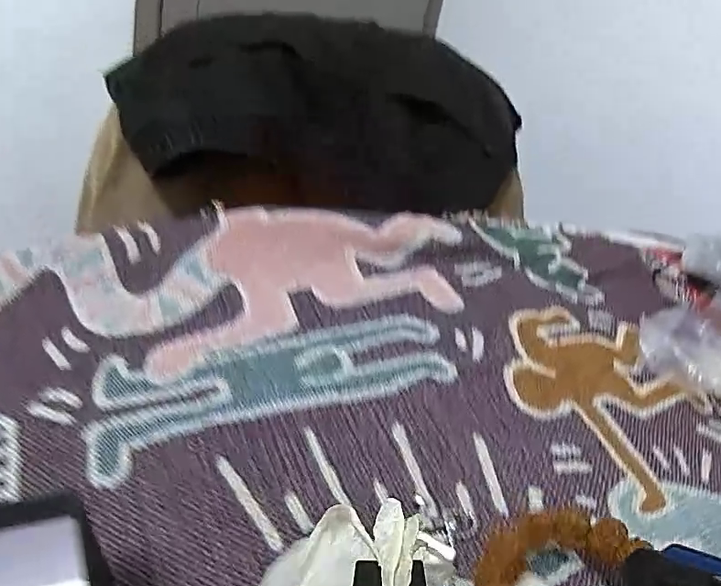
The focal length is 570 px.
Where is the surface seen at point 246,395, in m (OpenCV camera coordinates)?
(-0.064, 0.056, 0.308)

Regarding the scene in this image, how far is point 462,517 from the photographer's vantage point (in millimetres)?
256

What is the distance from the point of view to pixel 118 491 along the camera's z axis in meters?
0.241

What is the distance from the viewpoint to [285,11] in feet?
4.870

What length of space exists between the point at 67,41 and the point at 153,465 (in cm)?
146.5

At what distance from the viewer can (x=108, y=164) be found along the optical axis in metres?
0.547

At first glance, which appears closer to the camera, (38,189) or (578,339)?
(578,339)

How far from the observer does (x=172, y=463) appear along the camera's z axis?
26.0cm

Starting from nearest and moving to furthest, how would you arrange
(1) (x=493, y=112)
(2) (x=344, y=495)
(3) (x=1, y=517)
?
(3) (x=1, y=517) → (2) (x=344, y=495) → (1) (x=493, y=112)

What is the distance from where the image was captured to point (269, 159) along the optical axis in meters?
0.590

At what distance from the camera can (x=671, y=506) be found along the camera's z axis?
0.916ft

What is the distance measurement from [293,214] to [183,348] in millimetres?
155

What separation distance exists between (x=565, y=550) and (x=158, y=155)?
1.607ft

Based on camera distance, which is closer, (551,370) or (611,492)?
(611,492)

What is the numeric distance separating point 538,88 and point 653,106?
35.8cm

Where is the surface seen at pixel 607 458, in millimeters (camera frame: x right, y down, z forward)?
(149, 94, 305)

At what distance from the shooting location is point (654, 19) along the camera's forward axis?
94.0cm

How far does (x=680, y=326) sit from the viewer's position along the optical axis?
395mm

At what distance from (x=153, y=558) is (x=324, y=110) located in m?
0.519

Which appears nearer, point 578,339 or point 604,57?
point 578,339

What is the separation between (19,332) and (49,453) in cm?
11.8

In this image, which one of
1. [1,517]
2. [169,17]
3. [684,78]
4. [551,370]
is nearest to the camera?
[1,517]

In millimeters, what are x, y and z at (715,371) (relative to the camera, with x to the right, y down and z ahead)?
(263, 45, 357)
